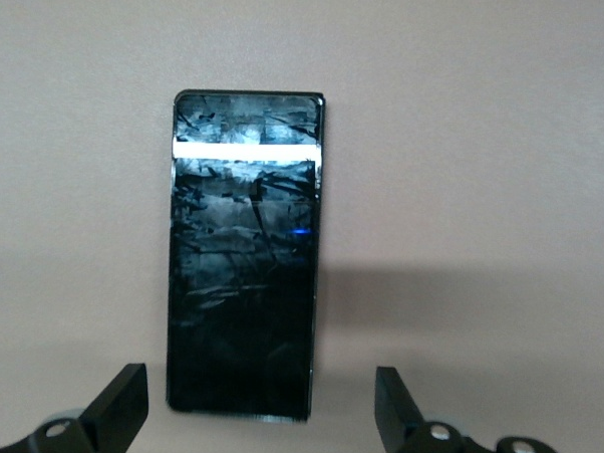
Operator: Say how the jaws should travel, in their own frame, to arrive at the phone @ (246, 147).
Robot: 0.9 cm to the left, 9.8 cm up and 2.6 cm forward
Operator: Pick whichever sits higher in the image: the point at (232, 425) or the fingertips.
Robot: the fingertips
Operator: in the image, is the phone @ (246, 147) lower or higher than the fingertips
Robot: higher
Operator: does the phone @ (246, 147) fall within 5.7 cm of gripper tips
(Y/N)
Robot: N
